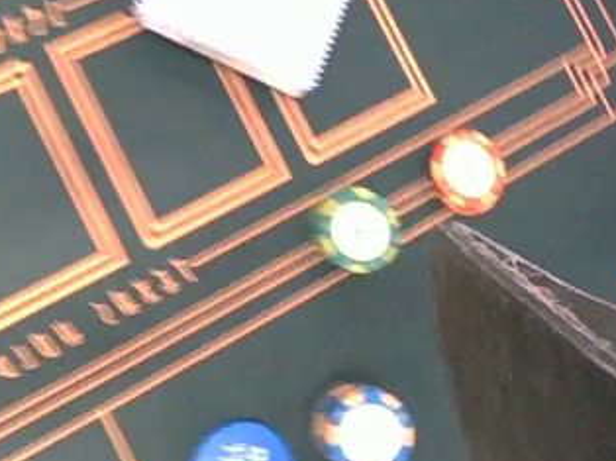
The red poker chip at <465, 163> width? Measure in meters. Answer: 0.038 meters, roughly.
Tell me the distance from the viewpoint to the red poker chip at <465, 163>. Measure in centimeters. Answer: Looks like 43.8 centimeters.
